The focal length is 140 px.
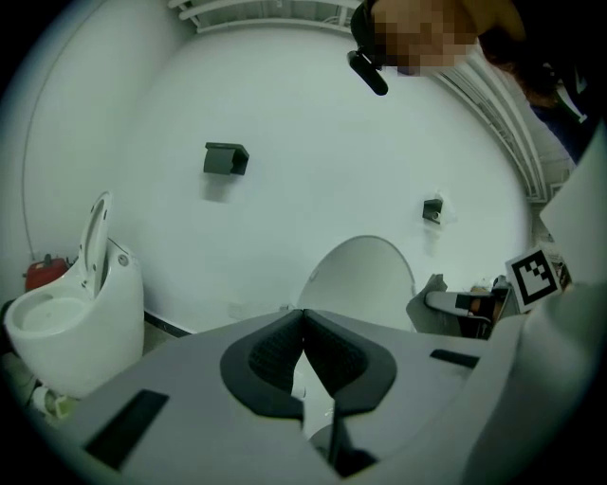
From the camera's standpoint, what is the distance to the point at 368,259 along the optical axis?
36.4 cm

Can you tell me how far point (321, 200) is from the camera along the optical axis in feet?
2.20

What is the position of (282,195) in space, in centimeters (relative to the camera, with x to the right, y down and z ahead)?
(-10.8, -20.4, 65.8)

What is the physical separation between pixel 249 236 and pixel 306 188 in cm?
35.6

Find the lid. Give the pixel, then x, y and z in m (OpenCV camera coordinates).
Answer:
[365, 280], at (0.160, 0.111, 0.353)

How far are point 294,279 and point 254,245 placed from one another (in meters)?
0.25

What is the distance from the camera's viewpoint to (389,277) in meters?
0.36

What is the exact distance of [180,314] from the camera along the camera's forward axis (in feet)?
2.16

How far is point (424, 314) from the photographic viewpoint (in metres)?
0.18

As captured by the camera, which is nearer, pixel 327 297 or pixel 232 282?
pixel 327 297

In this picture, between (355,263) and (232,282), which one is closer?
(355,263)

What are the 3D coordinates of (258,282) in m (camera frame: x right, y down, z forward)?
(-0.228, 0.217, 0.669)

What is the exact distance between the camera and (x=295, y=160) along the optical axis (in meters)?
0.65

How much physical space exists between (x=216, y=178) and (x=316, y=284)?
701 millimetres

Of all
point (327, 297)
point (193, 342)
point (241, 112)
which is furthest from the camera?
point (241, 112)

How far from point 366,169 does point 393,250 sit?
0.51 meters

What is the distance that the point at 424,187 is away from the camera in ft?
2.35

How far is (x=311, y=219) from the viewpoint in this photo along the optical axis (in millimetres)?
671
